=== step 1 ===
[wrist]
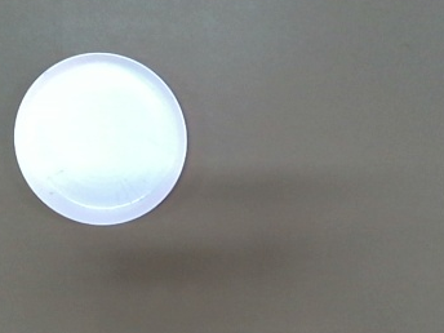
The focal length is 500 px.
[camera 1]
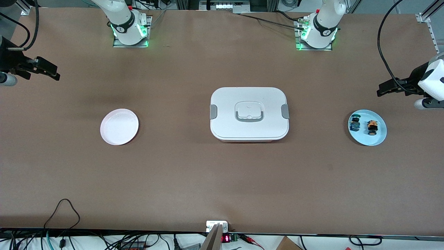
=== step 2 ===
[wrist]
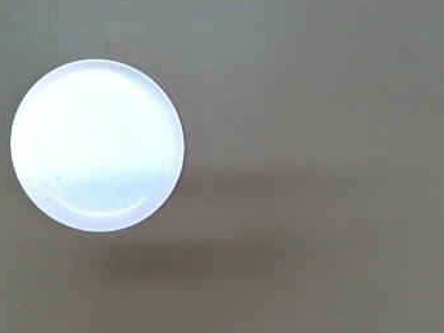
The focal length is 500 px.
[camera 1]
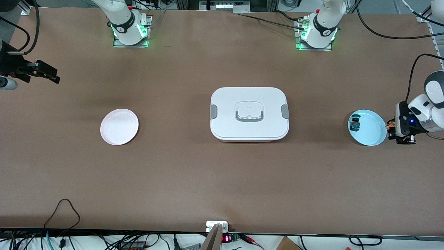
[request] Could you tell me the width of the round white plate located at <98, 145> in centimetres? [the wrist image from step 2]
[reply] 18.6
